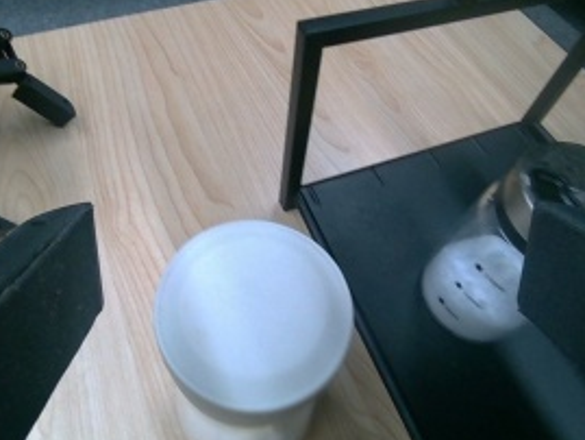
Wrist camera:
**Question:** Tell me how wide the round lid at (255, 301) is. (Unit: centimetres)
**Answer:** 5.4 centimetres

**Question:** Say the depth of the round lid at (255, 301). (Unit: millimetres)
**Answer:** 133 millimetres

